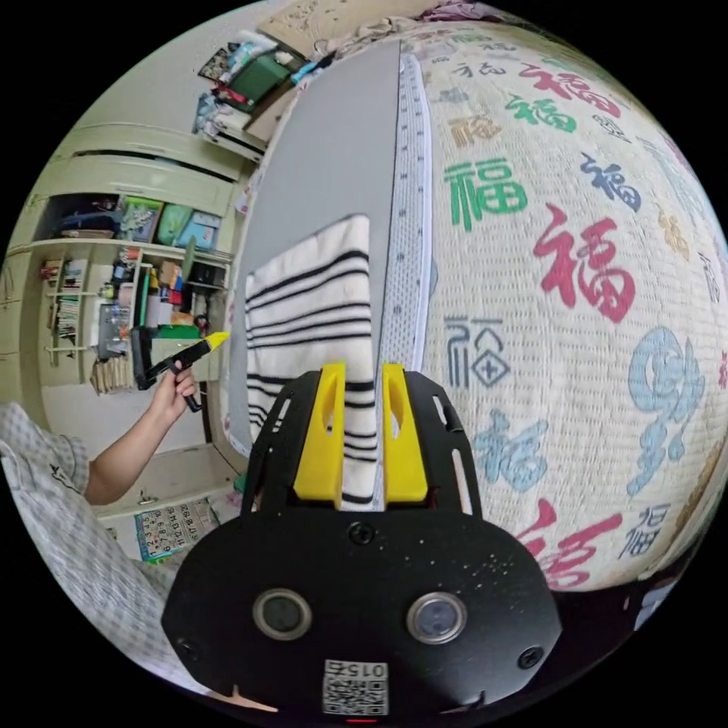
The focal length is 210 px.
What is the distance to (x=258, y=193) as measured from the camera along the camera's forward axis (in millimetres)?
399

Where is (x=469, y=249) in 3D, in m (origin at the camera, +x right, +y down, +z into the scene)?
(0.105, -0.117, 0.177)

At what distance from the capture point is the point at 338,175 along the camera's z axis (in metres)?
0.249

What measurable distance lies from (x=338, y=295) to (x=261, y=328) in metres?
0.190

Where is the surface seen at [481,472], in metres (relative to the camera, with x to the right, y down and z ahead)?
(0.117, 0.102, 0.178)

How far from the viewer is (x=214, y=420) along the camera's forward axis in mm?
1964

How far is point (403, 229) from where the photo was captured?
206 mm

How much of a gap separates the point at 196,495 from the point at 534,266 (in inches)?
86.98

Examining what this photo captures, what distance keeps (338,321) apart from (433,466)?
21.8 cm

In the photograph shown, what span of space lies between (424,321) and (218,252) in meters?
2.068

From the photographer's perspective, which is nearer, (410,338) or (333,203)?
(410,338)

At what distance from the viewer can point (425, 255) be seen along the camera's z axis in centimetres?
19.8

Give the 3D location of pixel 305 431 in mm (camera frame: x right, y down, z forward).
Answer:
(-21, 24, 77)

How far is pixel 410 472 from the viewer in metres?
0.064

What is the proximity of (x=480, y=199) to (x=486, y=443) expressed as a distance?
246 millimetres

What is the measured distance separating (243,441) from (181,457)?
7.531ft

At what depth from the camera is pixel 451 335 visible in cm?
19.4

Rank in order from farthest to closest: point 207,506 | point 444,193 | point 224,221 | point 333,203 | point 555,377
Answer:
point 224,221 > point 207,506 > point 333,203 > point 444,193 > point 555,377

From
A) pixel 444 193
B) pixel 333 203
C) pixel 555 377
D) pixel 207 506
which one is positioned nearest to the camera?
pixel 555 377

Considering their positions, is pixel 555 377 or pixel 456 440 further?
pixel 555 377

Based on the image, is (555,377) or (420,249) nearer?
(555,377)

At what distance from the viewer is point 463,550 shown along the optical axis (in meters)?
0.039

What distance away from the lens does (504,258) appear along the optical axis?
158 millimetres
